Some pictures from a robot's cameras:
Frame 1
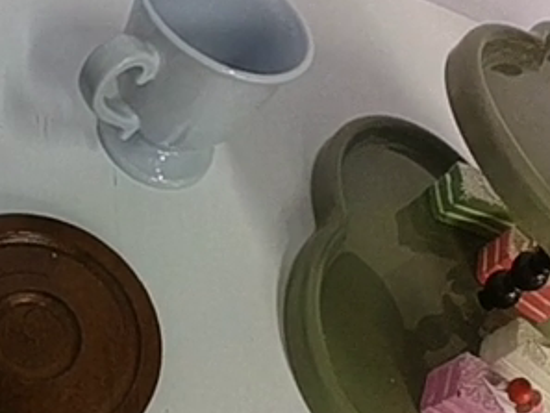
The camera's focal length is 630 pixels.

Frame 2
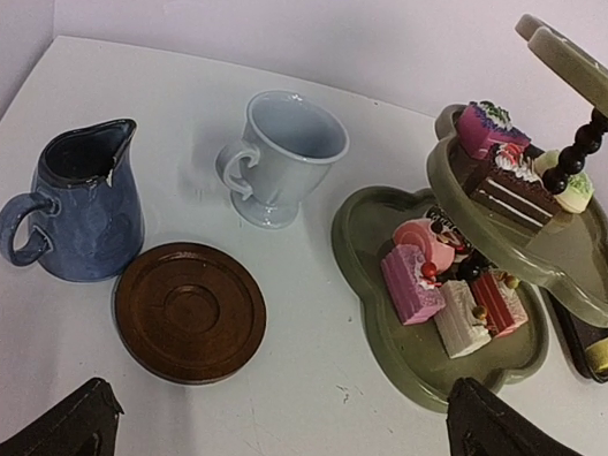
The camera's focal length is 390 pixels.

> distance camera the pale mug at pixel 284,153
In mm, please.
275 millimeters, roughly.
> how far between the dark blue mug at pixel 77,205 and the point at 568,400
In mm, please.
It comes to 516 millimeters.
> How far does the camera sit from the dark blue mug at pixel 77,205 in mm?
About 209 millimeters.
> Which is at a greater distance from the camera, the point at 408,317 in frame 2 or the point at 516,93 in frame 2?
The point at 516,93 in frame 2 is further away.
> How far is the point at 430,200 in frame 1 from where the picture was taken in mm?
424 millimeters or so.
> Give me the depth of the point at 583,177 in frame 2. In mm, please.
The point at 583,177 in frame 2 sits about 303 millimeters away.
